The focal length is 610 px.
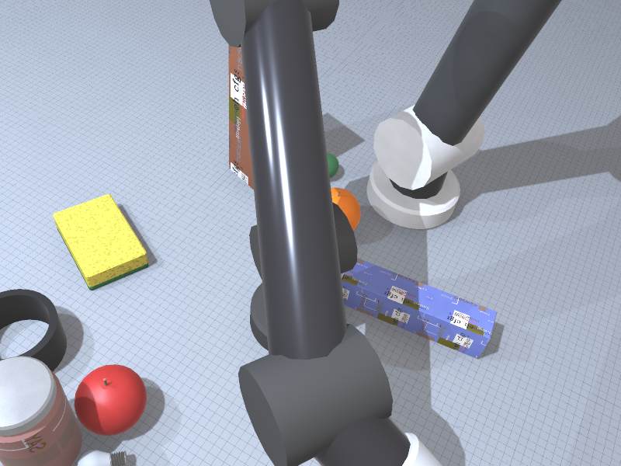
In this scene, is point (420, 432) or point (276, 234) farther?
point (420, 432)

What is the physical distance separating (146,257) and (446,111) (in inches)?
15.36

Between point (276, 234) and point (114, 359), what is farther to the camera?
point (114, 359)

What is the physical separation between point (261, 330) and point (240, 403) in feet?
0.259

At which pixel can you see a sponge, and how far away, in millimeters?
(101, 241), 722 millimeters

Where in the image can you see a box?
(418, 307)

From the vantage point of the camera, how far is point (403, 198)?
811 millimetres

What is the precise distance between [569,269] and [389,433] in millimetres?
493

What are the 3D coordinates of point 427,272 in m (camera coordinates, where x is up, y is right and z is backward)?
(-0.051, 0.149, -0.777)

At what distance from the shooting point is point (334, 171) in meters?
0.851

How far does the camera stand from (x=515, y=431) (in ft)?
2.122

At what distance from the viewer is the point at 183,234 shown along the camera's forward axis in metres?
0.780

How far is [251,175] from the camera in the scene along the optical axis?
82.9 cm

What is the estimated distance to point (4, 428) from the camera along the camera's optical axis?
1.568 feet

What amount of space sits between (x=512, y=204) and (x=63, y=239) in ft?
2.003

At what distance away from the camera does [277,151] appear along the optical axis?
43.3 centimetres

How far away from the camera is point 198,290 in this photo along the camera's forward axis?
72.5 centimetres

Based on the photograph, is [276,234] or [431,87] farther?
[431,87]

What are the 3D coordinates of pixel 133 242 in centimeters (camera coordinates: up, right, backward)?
(-1.2, -21.2, -72.6)
